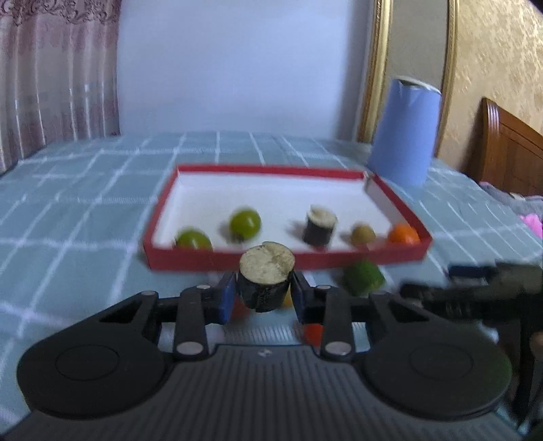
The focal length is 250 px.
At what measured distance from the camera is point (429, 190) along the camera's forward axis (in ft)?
1.59

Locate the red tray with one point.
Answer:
(234, 258)

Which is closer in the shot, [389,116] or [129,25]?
[389,116]

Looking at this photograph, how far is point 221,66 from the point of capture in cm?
98.8

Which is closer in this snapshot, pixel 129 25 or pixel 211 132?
pixel 211 132

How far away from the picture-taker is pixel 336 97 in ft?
3.30

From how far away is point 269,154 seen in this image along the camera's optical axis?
0.54m

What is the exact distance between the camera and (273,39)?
906 millimetres

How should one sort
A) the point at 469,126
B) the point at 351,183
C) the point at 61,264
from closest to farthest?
the point at 61,264 → the point at 351,183 → the point at 469,126

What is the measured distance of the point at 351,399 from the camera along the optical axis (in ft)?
0.14

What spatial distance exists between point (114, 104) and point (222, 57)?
638mm

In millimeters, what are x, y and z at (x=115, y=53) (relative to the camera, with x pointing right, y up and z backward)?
(-774, 836, -942)

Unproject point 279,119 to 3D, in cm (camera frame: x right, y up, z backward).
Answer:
(6.7, 43.0, -109.3)

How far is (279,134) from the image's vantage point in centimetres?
112.6

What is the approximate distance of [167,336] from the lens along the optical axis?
0.528 feet

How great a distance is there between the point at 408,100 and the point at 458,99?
786 mm

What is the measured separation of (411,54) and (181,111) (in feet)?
3.56

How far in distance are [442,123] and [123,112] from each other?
1.57 m
